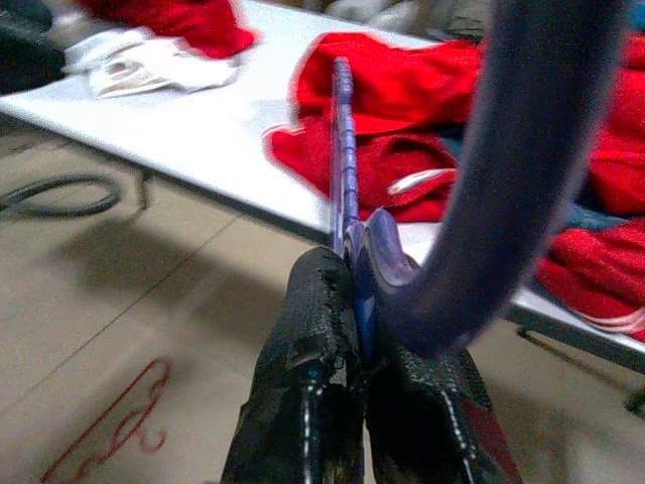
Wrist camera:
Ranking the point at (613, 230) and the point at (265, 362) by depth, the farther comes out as the point at (613, 230).
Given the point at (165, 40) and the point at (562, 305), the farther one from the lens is the point at (165, 40).
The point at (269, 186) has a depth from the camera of 29.7 centimetres.
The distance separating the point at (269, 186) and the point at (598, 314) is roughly 21.5 centimetres.
